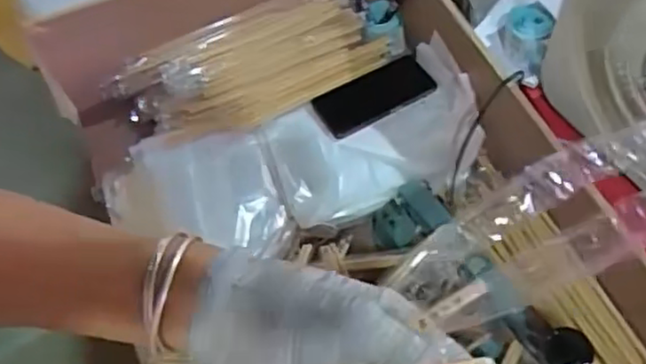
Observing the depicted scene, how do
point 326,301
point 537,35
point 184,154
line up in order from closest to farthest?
point 326,301 → point 537,35 → point 184,154

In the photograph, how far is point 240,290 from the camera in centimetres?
29.6

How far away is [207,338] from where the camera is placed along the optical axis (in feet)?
1.00

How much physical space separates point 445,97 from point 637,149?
30.3cm

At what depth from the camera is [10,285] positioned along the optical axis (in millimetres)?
331

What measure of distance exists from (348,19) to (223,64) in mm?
191

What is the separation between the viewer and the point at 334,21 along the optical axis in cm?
97.1

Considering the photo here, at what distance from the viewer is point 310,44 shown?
3.159ft

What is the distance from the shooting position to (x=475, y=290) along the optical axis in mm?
285

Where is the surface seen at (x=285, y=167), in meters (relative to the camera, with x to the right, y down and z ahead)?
(-0.047, -0.020, 0.891)

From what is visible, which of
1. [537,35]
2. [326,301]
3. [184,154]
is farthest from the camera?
[184,154]

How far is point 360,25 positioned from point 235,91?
0.667ft

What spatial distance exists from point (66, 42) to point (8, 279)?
27.95 inches

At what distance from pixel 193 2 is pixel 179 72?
10.2 cm

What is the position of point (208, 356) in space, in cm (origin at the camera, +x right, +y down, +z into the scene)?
(-5.0, 7.7, 30.7)

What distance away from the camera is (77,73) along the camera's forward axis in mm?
976

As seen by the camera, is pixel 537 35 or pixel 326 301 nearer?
pixel 326 301

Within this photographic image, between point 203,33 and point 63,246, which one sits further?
point 203,33

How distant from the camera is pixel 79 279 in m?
0.32

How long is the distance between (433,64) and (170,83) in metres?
0.37

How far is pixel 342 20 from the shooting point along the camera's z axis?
0.97m

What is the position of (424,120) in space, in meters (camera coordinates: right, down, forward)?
(0.139, -0.084, 0.903)
